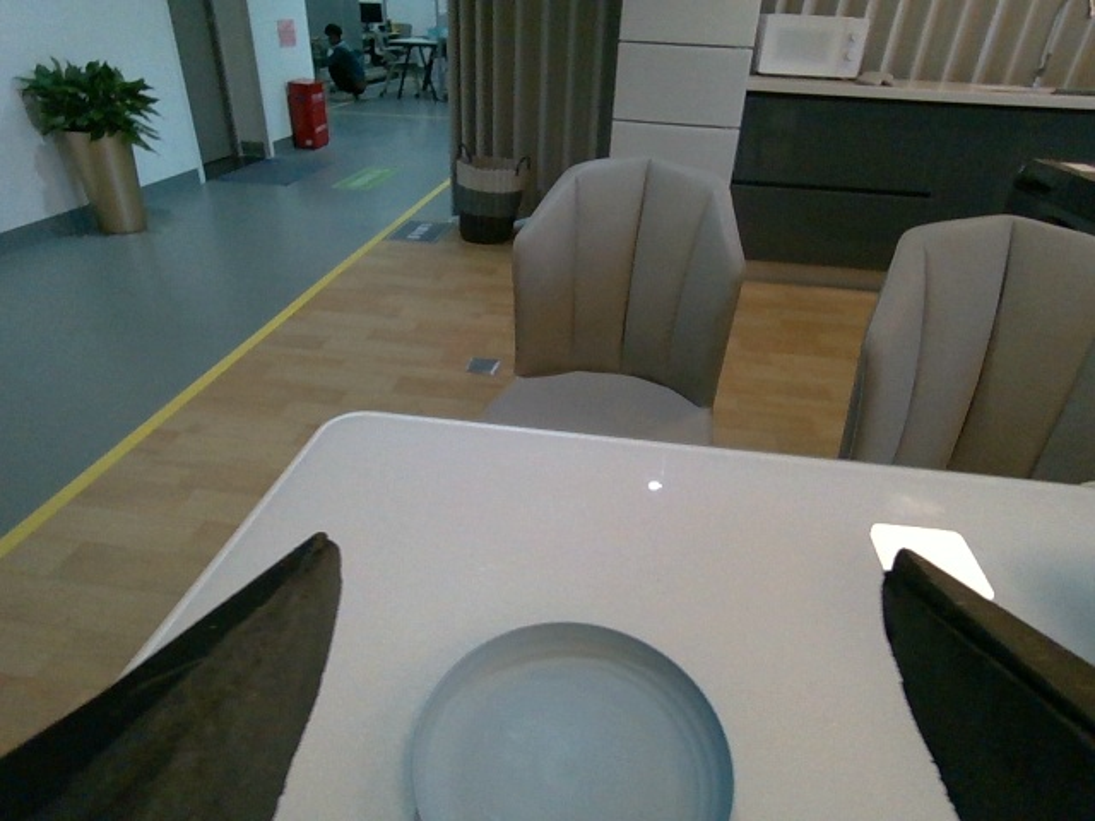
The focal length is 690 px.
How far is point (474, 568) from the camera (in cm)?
60.2
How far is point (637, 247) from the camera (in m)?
1.16
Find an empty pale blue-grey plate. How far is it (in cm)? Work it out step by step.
Location: (568, 726)
Edges: (416, 721), (717, 721)
Apparent span = 717 - 416 = 301 px
Actual span: about 19.9 cm
Distance from the camera = focal length * actual span / apparent span = 690 * 19.9 / 301 = 45.6 cm
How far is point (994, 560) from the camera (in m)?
0.63
